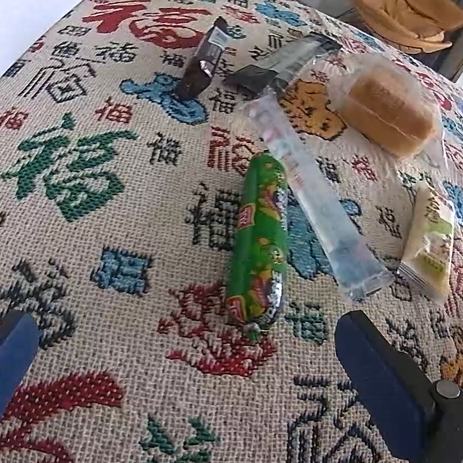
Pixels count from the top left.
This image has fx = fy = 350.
From the camera's view, the pale yellow wrapped cake bar is not on which side of the green tube-shaped snack pack: right or left? left
Would the pale yellow wrapped cake bar be right of centre in a horizontally flipped copy of this image? no
